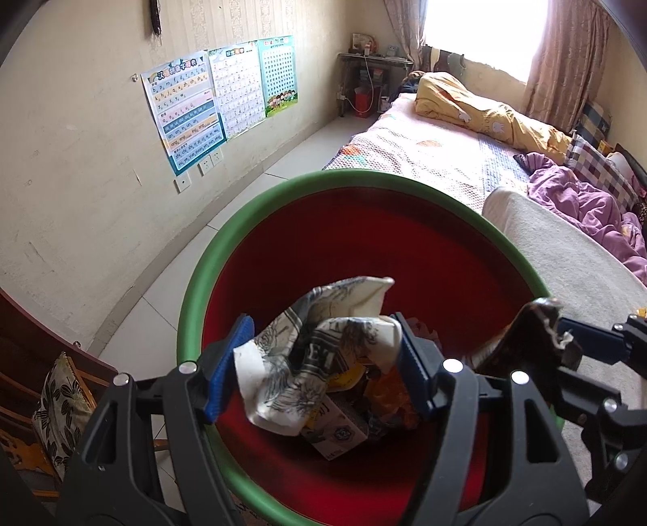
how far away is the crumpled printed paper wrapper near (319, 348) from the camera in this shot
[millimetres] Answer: 87 mm
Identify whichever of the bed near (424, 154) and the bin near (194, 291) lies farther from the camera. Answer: the bed
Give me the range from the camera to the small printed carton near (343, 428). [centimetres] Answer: 19.8 cm
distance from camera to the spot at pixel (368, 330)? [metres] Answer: 0.091 m
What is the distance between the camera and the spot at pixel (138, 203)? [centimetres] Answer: 93.4 cm
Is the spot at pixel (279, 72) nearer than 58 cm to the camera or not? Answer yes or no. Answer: no
